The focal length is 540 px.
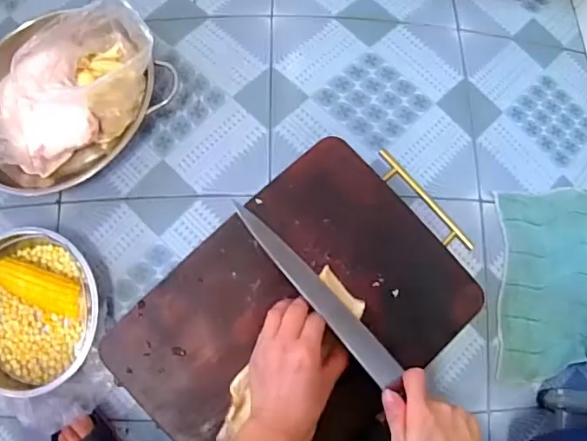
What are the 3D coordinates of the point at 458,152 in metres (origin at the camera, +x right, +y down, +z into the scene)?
(0.246, -0.108, 0.781)

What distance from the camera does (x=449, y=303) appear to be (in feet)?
1.822

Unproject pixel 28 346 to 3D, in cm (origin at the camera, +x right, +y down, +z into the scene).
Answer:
(-37.3, 16.2, 67.0)

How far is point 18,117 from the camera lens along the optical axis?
0.690 meters

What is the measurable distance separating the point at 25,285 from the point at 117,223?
0.156 metres

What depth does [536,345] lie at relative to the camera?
2.352 ft

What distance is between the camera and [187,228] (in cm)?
72.7

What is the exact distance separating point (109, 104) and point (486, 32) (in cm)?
61.6

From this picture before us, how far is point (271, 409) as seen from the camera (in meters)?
0.443

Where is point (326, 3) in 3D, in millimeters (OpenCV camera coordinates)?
(52, -362, 833)

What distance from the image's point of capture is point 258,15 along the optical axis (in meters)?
0.822

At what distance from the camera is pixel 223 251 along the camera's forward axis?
0.560 meters

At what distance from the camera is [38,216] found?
0.726 metres

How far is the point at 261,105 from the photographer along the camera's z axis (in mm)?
782
